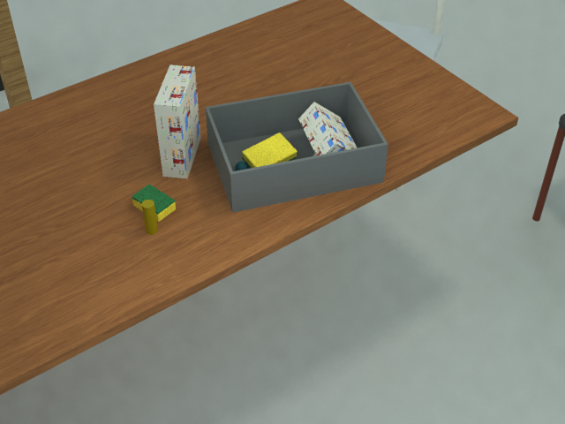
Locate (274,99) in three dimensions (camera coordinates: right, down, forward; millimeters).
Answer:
(-19, -282, 2116)

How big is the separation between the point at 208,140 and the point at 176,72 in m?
0.206

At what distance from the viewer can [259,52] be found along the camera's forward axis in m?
2.467

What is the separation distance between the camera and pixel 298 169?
1.950 metres

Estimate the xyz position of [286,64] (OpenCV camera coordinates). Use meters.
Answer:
(0.011, -0.421, 2.421)

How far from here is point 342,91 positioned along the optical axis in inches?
85.10

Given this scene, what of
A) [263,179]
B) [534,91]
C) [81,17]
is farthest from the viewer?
[81,17]

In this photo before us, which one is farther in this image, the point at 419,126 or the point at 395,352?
the point at 395,352

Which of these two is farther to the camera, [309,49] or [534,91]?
[534,91]

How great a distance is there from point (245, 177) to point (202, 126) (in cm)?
35.3

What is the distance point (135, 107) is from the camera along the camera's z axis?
7.470ft

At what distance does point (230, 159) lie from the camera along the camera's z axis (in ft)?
6.949

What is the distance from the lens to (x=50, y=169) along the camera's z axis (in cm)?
209.5

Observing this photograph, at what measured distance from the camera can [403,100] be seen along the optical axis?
7.550 feet

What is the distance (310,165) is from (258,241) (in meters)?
0.214

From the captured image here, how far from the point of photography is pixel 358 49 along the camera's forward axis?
2.481m

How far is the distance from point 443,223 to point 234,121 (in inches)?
47.91

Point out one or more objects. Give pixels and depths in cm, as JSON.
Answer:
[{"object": "box", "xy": [177, 121], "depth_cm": 194.7}]
